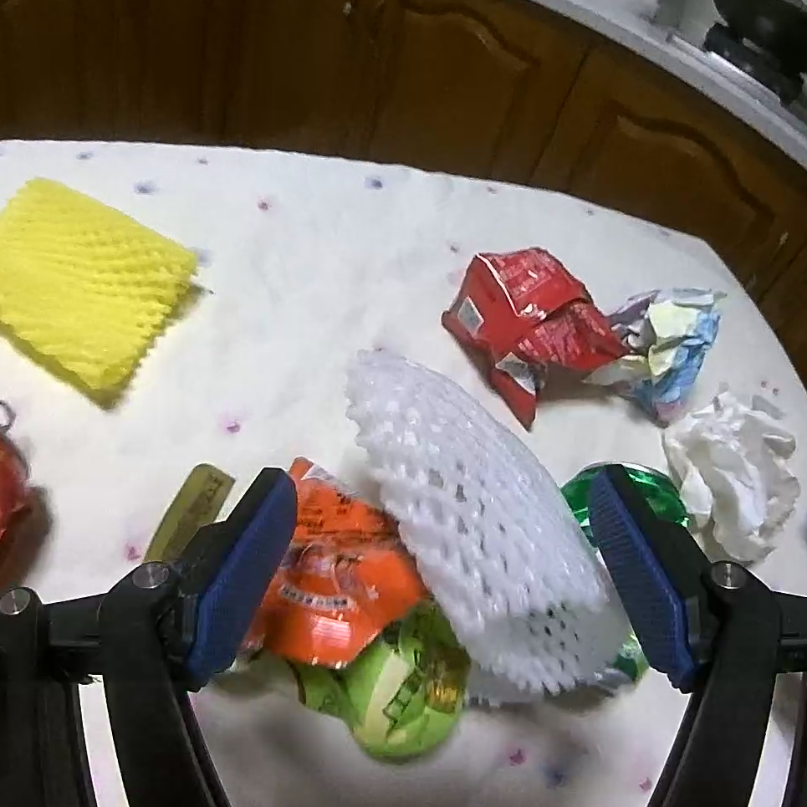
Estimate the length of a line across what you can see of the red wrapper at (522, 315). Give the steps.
True size ≈ 6.7 cm
Edges: (475, 257), (564, 368)
Apparent size = √((564 − 475)² + (368 − 257)²) = 142 px
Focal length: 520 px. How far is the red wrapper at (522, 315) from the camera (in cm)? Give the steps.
Distance from the camera = focal length × true size / apparent size = 520 × 6.7 / 142 = 24.5 cm
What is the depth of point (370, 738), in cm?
12.3
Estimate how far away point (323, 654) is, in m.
0.118
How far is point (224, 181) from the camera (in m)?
0.306
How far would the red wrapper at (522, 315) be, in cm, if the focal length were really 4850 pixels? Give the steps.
Distance from the camera = focal length × true size / apparent size = 4850 × 6.7 / 142 = 228.8 cm
